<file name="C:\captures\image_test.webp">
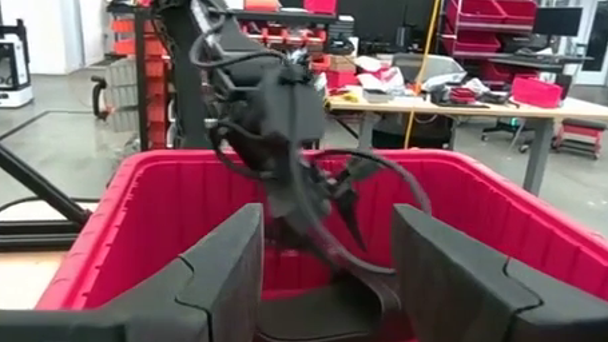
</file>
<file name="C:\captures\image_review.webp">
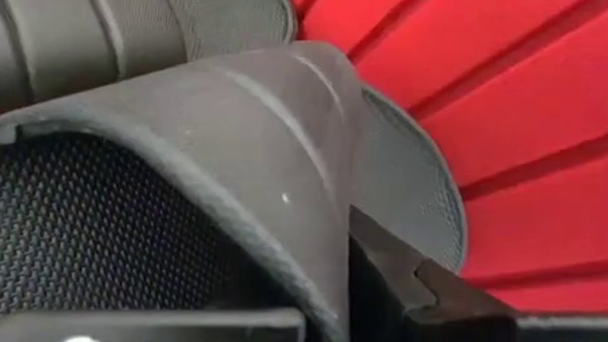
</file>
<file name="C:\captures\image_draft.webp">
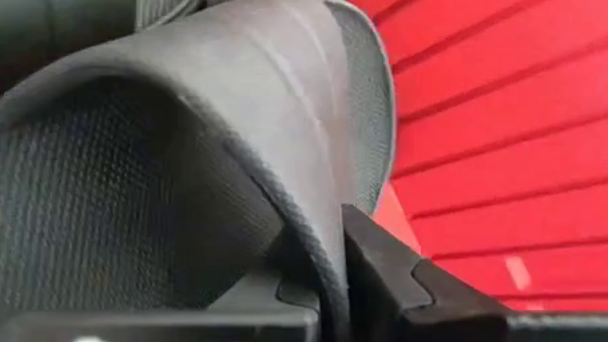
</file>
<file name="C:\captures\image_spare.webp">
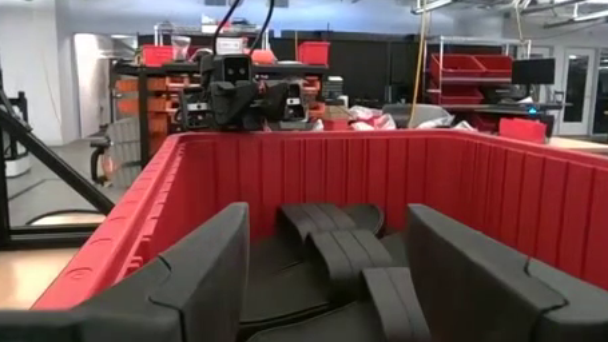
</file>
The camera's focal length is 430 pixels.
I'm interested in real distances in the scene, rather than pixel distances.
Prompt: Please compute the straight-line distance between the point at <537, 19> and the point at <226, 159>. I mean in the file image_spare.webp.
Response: 5.96 m

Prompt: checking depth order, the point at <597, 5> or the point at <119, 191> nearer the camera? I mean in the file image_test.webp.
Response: the point at <119, 191>

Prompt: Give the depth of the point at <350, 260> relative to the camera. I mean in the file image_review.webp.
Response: 0.08 m

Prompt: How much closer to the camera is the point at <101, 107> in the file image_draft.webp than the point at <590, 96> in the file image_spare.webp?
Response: 5.19 m

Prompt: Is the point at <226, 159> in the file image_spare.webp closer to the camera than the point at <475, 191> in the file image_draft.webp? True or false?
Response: false

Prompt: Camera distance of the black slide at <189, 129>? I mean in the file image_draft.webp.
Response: 0.11 m

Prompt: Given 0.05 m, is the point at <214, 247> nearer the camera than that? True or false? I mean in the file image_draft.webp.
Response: false

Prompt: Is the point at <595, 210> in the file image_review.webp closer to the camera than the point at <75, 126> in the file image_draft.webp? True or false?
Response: false

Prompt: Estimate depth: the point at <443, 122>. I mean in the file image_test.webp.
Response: 2.92 m

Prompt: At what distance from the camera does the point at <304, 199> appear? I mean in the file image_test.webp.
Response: 0.42 m

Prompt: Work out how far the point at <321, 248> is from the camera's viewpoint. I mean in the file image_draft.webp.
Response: 0.07 m

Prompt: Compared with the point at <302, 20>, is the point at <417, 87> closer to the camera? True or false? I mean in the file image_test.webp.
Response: false

